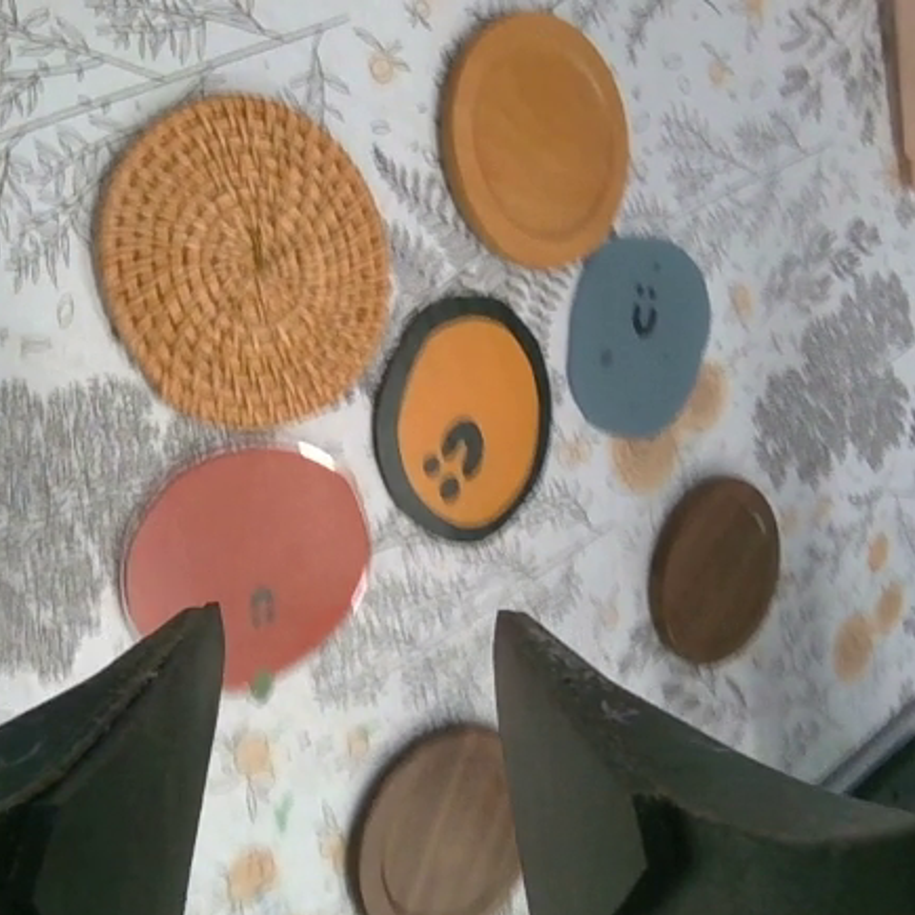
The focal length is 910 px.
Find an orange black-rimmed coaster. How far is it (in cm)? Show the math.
Pixel: (465, 379)
Edges: (462, 297), (462, 539)
Size in pixels = 539 - 297 = 242 px
True size ≈ 8.8 cm
Distance = focal length * true size / size in pixels = 910 * 8.8 / 242 = 33.1 cm
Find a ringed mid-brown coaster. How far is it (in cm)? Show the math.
Pixel: (242, 247)
Edges: (168, 114), (315, 408)
Size in pixels = sqrt((315 - 168)^2 + (408 - 114)^2) = 329 px
True size ≈ 9.7 cm
Distance = focal length * true size / size in pixels = 910 * 9.7 / 329 = 26.8 cm
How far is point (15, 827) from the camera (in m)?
0.062
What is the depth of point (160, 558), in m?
0.275
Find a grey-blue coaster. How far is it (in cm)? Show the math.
Pixel: (640, 316)
Edges: (633, 436), (645, 239)
Size in pixels = sqrt((645 - 633)^2 + (436 - 239)^2) = 197 px
True size ≈ 8.2 cm
Distance = focal length * true size / size in pixels = 910 * 8.2 / 197 = 37.9 cm
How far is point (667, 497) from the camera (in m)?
0.404
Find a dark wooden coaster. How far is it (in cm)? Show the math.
Pixel: (714, 568)
Edges: (685, 659), (744, 483)
Size in pixels = sqrt((744 - 685)^2 + (659 - 483)^2) = 186 px
True size ≈ 8.6 cm
Distance = focal length * true size / size in pixels = 910 * 8.6 / 186 = 42.1 cm
